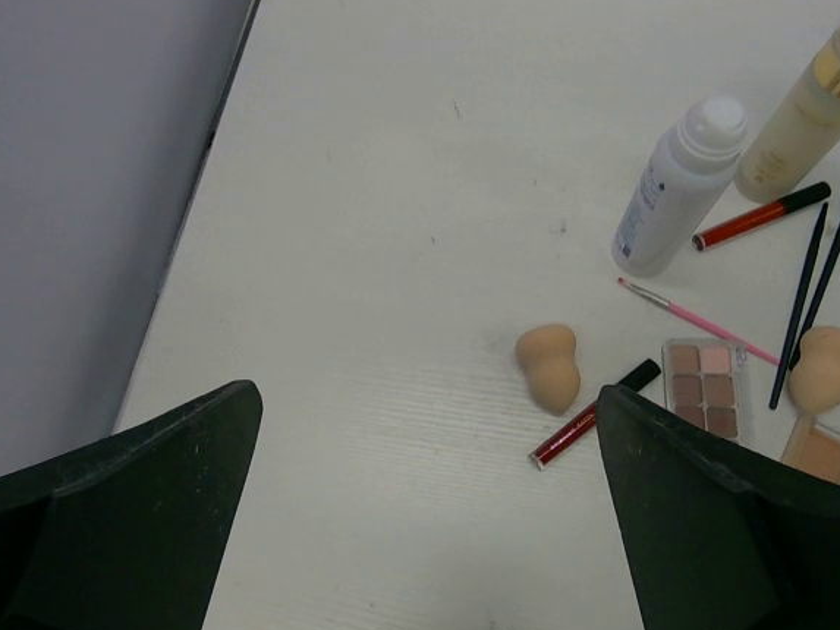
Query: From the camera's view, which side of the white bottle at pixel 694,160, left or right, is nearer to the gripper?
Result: left
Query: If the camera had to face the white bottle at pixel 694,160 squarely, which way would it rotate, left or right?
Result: right
